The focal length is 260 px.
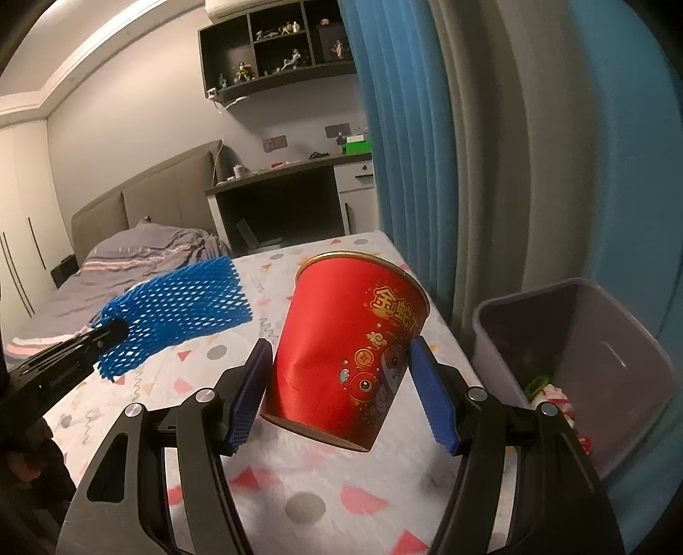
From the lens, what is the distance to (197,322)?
0.205 m

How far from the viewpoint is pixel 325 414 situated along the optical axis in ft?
0.274

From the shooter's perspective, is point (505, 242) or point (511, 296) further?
point (505, 242)

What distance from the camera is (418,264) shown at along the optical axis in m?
0.813

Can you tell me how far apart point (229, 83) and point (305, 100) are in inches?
21.93

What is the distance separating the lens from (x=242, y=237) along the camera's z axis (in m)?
1.574

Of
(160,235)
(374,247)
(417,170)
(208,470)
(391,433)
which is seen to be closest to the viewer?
(208,470)

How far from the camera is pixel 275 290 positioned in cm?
45.1

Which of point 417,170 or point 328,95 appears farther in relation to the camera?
point 328,95

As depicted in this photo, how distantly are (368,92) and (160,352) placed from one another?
1.213 metres

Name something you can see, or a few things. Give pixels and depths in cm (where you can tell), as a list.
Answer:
- red paper cup (350, 342): 9.6 cm
- grey trash bin (598, 342)

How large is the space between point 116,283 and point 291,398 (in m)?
1.566

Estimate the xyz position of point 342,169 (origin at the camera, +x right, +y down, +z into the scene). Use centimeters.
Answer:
(0.5, -56.3, 127.1)

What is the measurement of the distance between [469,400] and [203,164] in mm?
1867

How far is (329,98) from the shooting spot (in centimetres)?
153.3

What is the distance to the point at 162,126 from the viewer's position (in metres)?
1.424

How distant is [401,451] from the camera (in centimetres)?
17.7

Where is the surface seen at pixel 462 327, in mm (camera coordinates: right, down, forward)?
(261, 102, 522)
